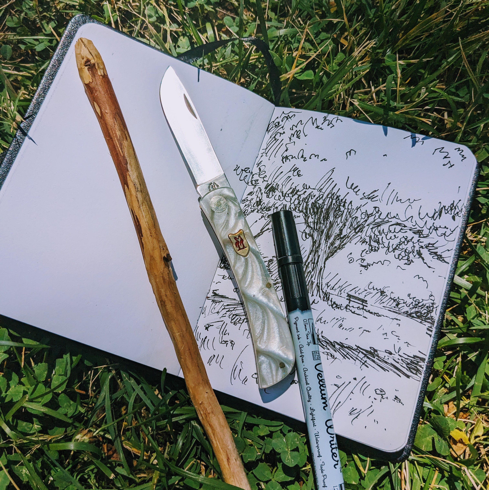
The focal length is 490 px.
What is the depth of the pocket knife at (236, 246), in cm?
22.9
